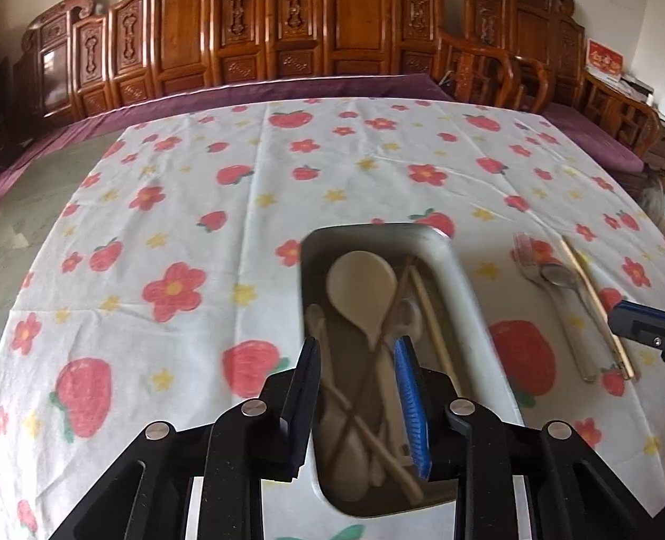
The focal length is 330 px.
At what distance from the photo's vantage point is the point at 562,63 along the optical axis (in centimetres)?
102.7

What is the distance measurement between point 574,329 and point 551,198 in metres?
0.235

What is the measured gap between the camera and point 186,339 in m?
0.252

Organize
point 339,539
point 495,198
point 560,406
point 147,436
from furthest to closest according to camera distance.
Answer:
point 495,198 > point 560,406 > point 339,539 > point 147,436

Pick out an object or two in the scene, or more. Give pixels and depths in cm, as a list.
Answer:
- fork (529,255): 31.5 cm
- cream spoon (362,284): 26.2 cm
- metal spoon (563,276): 29.1 cm
- metal tray (471,297): 21.5 cm
- carved wooden bench (307,11): 94.4 cm
- tablecloth (174,223): 35.0 cm

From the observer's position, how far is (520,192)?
0.397m

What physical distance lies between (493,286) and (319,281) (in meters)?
0.167

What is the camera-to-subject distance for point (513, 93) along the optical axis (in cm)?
67.7

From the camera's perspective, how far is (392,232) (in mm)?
268

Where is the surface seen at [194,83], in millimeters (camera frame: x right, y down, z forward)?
(-567, -736, 1061)

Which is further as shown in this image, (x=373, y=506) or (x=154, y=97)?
(x=154, y=97)

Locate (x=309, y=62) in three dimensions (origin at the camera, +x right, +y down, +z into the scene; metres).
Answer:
(-0.103, -0.797, 1.068)

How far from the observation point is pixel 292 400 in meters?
0.086

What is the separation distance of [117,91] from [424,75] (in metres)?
1.295

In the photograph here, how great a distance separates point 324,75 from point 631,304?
1262mm

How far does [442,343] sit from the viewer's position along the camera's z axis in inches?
9.81

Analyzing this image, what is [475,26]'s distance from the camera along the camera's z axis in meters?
0.981
